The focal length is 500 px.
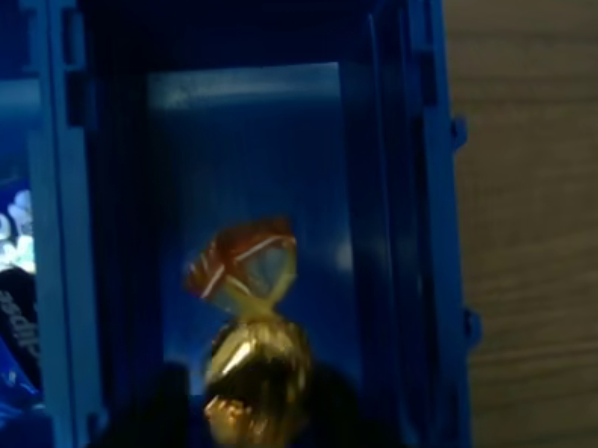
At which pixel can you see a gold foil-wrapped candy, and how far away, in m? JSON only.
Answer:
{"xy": [259, 367], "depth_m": 0.082}

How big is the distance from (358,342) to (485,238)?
0.073m

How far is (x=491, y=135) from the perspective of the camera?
223 millimetres

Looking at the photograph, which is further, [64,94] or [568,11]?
[568,11]

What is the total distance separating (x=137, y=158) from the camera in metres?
0.171

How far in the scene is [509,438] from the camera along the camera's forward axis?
0.730 feet

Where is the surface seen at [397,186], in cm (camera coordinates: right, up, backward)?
(2.9, 1.1, -15.2)

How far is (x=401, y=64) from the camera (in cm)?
14.0

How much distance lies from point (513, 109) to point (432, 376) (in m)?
0.140

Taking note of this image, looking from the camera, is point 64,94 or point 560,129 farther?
point 560,129

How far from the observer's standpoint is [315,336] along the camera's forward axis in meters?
0.203

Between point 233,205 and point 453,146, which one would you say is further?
point 233,205

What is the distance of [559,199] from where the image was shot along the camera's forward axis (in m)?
0.227

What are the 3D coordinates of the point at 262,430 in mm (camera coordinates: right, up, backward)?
(-6, -33, -80)

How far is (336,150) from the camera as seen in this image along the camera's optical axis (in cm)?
20.5

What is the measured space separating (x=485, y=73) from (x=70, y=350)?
19.9cm

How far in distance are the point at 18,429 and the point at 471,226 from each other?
0.197m

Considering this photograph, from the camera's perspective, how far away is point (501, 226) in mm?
223

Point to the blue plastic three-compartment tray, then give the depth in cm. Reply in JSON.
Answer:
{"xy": [427, 208], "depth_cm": 13.1}
